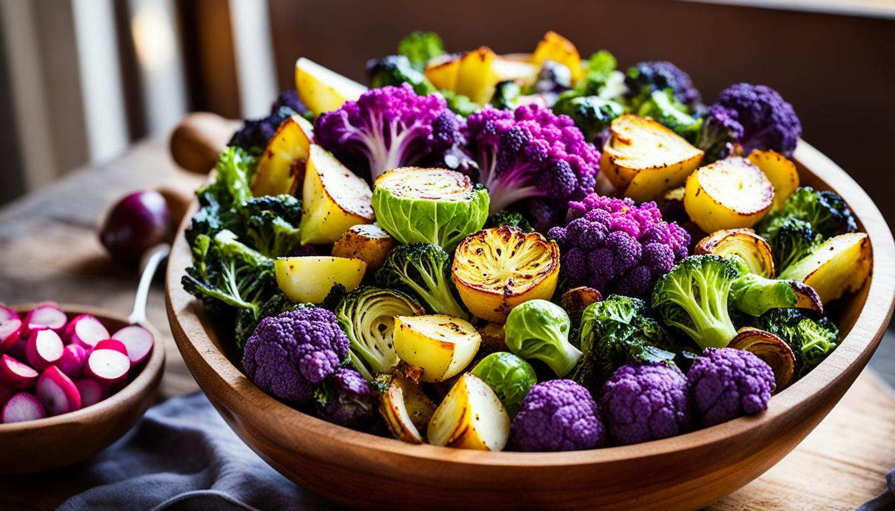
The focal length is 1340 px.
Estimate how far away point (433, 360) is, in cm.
52.0
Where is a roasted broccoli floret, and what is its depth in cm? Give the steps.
Position in the image: (618, 339)
Edges: (572, 374), (655, 319)
Size in the image = √((655 − 572)² + (374 − 319)²) = 100 px
Real size ≈ 3.9 cm
Depth = focal length × real size / size in the image = 1340 × 3.9 / 100 = 52.3 cm
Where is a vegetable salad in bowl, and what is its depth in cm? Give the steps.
Position in the image: (521, 247)
Edges: (188, 236), (870, 263)
Size in the image = √((870 − 188)² + (263 − 236)²) = 683 px
Real size ≈ 28.9 cm
Depth = focal length × real size / size in the image = 1340 × 28.9 / 683 = 56.7 cm
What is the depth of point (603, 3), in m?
1.02
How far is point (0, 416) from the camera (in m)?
0.59
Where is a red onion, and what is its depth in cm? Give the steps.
Position in the image: (136, 225)
Edges: (108, 251), (164, 199)
Size in the image = √((164 − 108)² + (251 − 199)²) = 76 px
Real size ≈ 4.6 cm
Depth = focal length × real size / size in the image = 1340 × 4.6 / 76 = 81.1 cm
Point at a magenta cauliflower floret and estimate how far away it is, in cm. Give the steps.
Position in the image: (387, 130)
Edges: (314, 137), (459, 122)
Size in the image = √((459 − 314)² + (137 − 122)²) = 146 px
Real size ≈ 6.6 cm
Depth = focal length × real size / size in the image = 1340 × 6.6 / 146 = 60.6 cm
